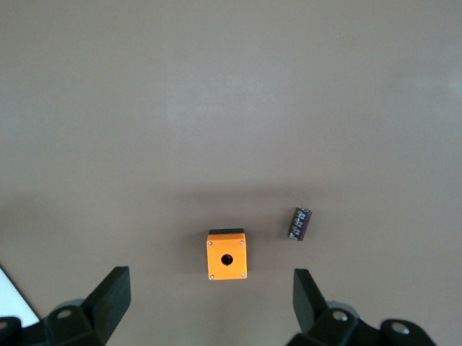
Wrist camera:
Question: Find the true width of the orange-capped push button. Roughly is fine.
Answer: ~7 cm

